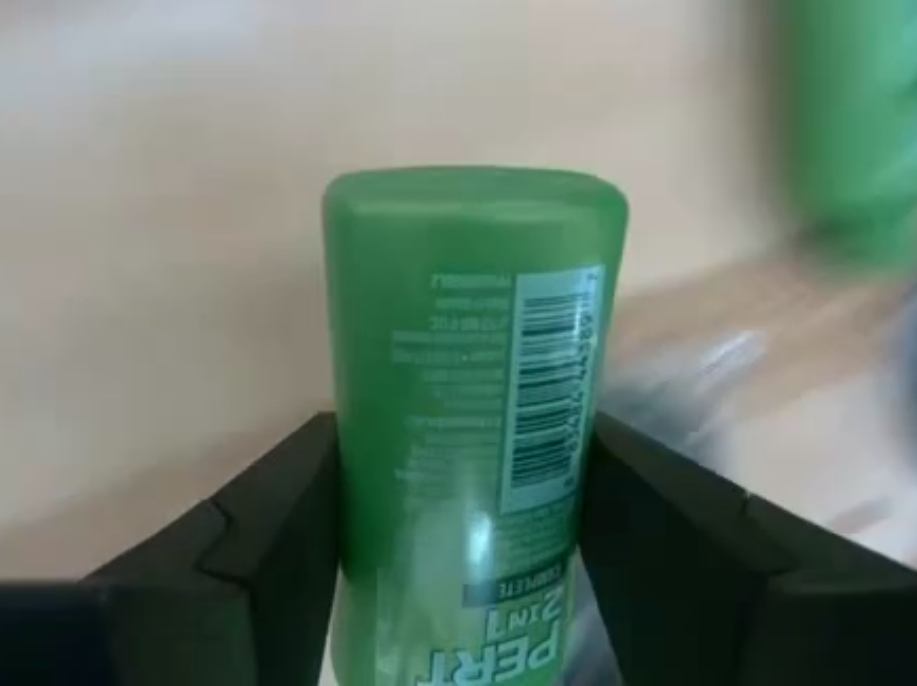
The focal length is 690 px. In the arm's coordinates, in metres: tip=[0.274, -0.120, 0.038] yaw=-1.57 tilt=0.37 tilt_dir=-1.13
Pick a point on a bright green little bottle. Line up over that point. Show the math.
Bright green little bottle: at (471, 390)
Spot straight below the gripper: (462, 431)
Gap right in the picture ≈ -0.010 m
Gap up in the picture ≈ 0.016 m
Picture right, in the arm's axes = (cos(yaw), sin(yaw)) = (cos(-1.57), sin(-1.57)) = (0.001, -1.000)
Picture up, in the arm's axes = (-sin(yaw), cos(yaw)) = (1.000, 0.001)
Move = gap right · picture right + gap up · picture up = -0.010 · (0.001, -1.000) + 0.016 · (1.000, 0.001) = (0.016, 0.010) m
Goal = tip + move = (0.274, -0.120) + (0.016, 0.010) = (0.290, -0.110) m
Length of the move = √(0.016² + 0.010²) = 0.019 m
Lined up before moving (within 0.02 m)? 0.019 < 0.02, so yes
